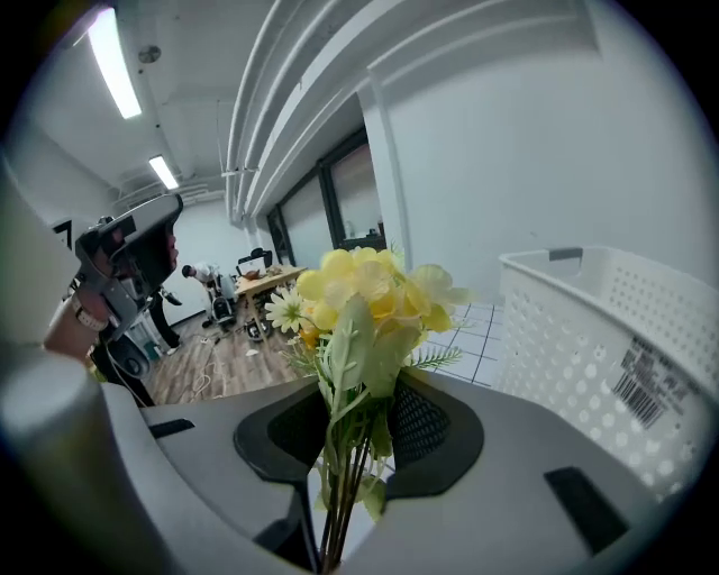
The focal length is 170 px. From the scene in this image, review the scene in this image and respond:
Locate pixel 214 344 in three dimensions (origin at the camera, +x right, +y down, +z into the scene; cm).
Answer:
(-214.5, 80.4, 196.6)

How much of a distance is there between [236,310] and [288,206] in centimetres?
243.1

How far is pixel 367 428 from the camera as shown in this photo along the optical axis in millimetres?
83

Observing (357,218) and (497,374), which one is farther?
(357,218)

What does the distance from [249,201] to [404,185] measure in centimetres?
313.6

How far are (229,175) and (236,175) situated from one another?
98 mm

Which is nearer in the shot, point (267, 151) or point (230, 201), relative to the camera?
point (267, 151)

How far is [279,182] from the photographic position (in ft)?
5.71

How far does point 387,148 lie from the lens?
64.9 centimetres

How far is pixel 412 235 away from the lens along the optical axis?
2.612 ft

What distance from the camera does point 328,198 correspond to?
1536 mm

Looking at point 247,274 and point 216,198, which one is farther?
point 216,198

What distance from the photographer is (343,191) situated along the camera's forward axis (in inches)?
57.60

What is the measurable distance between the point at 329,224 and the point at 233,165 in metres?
1.25

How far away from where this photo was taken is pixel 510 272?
0.14 m

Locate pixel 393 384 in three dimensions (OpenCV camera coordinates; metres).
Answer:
(0.017, 0.050, 0.081)

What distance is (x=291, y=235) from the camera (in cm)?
276.8
